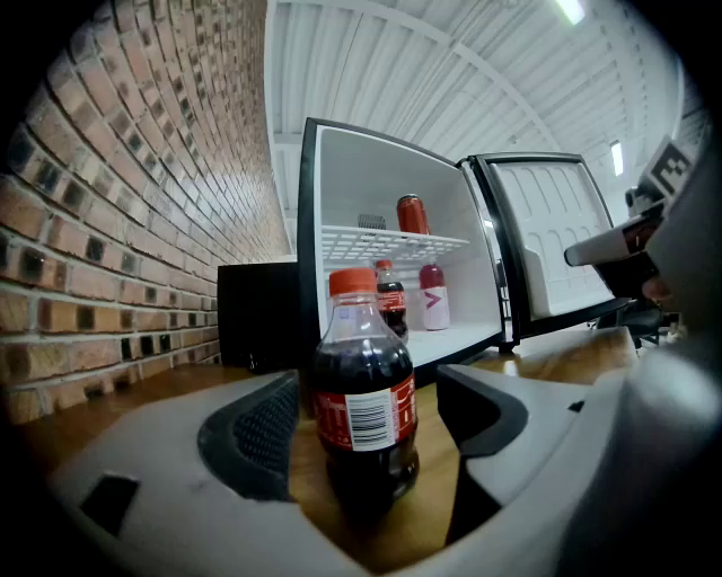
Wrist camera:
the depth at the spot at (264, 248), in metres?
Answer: 1.443
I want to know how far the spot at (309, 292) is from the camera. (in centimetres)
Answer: 18.6
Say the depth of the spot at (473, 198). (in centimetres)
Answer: 35.1
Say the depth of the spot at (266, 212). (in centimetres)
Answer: 143.3
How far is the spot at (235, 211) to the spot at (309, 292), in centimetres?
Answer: 98.8
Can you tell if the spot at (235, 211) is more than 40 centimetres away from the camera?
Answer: Yep.
